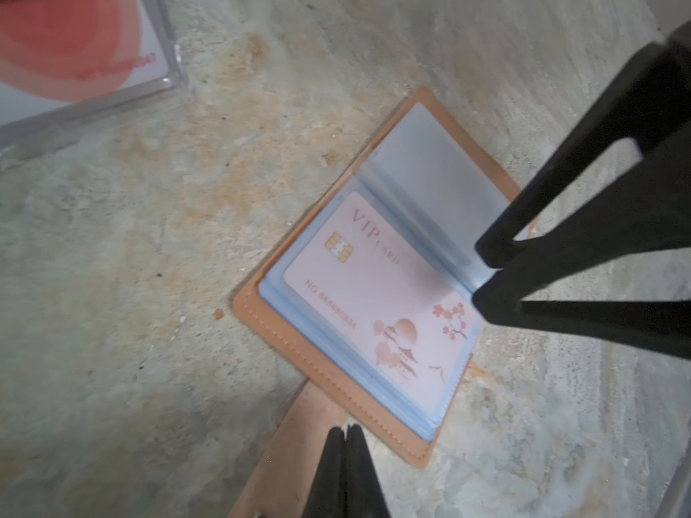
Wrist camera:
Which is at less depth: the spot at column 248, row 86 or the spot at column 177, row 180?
The spot at column 177, row 180
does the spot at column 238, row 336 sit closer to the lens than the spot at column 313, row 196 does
Yes
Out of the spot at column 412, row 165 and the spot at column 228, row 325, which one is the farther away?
The spot at column 412, row 165
